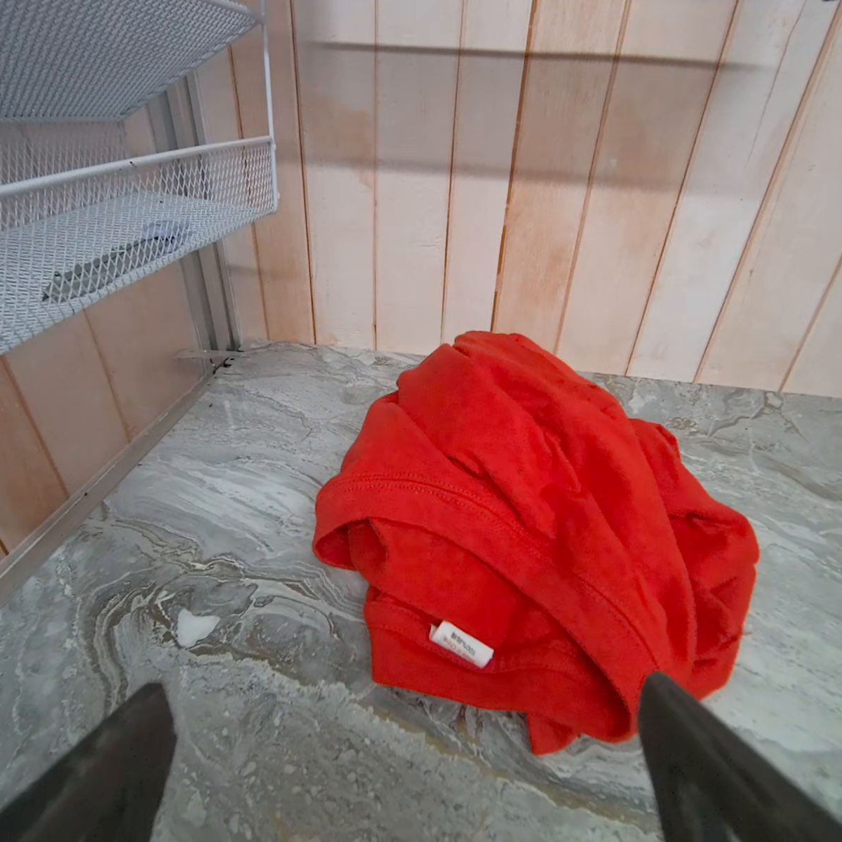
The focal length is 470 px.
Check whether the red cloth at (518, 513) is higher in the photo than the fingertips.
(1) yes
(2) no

(1)

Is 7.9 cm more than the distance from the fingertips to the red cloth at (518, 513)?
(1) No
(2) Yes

(1)

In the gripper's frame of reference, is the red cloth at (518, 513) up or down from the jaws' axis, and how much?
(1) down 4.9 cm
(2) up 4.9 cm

(1)

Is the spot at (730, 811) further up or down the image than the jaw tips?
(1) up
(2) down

(2)

